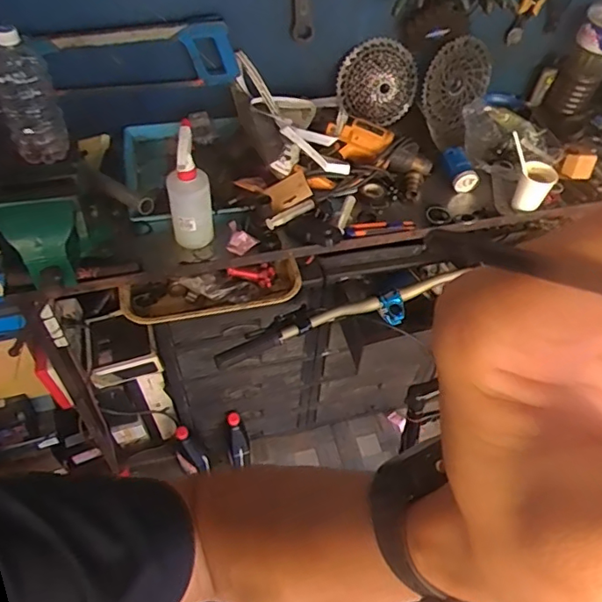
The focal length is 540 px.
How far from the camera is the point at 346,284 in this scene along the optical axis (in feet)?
4.087

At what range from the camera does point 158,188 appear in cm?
109.3

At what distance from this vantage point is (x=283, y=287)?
44.03 inches

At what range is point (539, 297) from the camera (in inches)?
3.95

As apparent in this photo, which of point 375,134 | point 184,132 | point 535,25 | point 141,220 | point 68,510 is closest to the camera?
point 68,510

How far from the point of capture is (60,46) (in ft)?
3.031

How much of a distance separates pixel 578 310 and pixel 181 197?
873mm

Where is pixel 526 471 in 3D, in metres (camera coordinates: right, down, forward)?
(0.048, 0.036, 0.113)

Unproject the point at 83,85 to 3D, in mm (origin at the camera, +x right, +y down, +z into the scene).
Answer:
(-408, -405, 1015)

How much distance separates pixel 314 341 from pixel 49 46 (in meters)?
0.833

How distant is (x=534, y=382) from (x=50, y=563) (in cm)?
26.4

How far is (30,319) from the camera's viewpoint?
97.3cm

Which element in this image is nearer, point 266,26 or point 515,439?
point 515,439

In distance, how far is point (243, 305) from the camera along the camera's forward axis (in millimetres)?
1061

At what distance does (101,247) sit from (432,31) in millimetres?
825

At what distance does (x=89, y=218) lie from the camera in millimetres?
972

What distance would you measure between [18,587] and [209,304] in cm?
80.7

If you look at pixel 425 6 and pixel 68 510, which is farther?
pixel 425 6

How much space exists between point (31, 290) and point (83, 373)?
0.371m

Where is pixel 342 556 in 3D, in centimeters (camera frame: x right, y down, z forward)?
(1.8, 10.7, 22.8)

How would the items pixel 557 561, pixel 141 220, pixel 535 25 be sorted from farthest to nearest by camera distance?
pixel 535 25 → pixel 141 220 → pixel 557 561

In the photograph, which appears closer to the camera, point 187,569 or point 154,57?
point 187,569

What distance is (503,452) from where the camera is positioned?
0.386 ft
